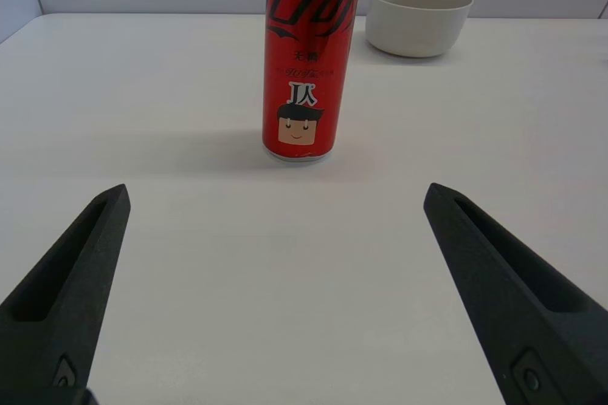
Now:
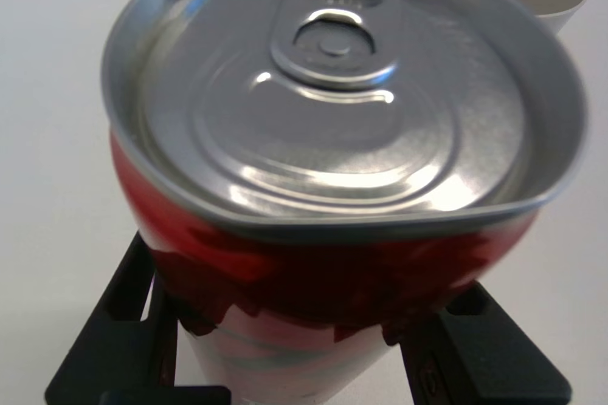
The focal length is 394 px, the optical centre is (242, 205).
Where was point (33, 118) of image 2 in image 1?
[158, 68]
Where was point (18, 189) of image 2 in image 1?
[154, 92]
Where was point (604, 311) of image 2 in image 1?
[505, 138]
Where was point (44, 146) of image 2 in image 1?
[166, 78]
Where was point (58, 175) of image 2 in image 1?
[176, 87]
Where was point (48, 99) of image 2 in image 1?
[166, 61]
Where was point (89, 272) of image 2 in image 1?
[197, 119]
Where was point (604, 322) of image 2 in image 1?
[504, 142]
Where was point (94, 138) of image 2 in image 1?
[195, 75]
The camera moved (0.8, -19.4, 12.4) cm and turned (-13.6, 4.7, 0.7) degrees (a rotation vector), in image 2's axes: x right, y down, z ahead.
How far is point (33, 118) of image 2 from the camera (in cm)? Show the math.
Same point in image 1: (158, 68)
Lens distortion: small
With the camera's turn undone = (158, 68) rotated by (13.6, -4.7, -0.7) degrees = (108, -52)
Disparity in y = -52 - 118 = -170 px
Pixels from centre = -52 - 205 = -257 px
Depth = (focal length × move down - pixels from centre × move ahead) / disparity = (394 × (-19.4) - (-257) × 12.4) / (-170) = (-7643.6 - (-3186.8)) / (-170) = -4456.8 / (-170) = 26.2 cm
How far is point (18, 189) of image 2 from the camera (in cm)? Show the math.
Same point in image 1: (154, 92)
Lens distortion: small
With the camera's turn undone = (154, 92) rotated by (13.6, -4.7, -0.7) degrees = (106, -22)
Disparity in y = -22 - 189 = -211 px
Pixels from centre = -22 - 205 = -227 px
Depth = (focal length × move down - pixels from centre × move ahead) / disparity = (394 × (-19.4) - (-227) × 12.4) / (-211) = (-7643.6 - (-2814.8)) / (-211) = -4828.8 / (-211) = 22.9 cm
